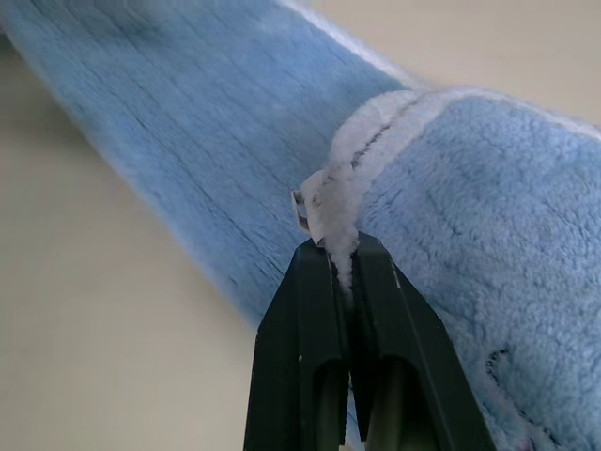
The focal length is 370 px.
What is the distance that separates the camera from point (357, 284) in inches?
2.78

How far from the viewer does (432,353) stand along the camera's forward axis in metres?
0.060

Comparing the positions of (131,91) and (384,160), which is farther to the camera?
(131,91)

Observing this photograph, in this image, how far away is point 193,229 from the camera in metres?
0.115

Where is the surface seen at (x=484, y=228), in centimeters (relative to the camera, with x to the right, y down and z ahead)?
(4.8, 0.1, 9.4)

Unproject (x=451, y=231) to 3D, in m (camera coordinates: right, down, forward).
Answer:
(0.040, 0.002, 0.095)

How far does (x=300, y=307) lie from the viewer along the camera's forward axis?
0.065 meters

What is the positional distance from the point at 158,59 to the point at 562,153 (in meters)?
0.146

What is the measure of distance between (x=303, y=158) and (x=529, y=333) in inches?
3.12

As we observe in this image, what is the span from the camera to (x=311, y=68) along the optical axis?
5.79 inches

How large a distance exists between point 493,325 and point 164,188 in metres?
0.102

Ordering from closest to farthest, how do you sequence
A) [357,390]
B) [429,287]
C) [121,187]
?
[357,390]
[429,287]
[121,187]

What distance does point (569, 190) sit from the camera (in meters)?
0.096

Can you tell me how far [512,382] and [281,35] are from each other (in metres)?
0.147

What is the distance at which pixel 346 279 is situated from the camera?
0.074 meters

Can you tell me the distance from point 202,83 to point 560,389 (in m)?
0.144

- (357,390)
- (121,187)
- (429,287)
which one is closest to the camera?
(357,390)

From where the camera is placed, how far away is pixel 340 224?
0.277 ft

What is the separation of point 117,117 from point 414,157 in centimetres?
10.7

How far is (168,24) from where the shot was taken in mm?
156

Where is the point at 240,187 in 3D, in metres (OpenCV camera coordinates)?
(-0.018, -0.012, 0.119)

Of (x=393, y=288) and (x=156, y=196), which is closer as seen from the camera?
(x=393, y=288)

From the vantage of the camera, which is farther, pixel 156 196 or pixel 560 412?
pixel 156 196
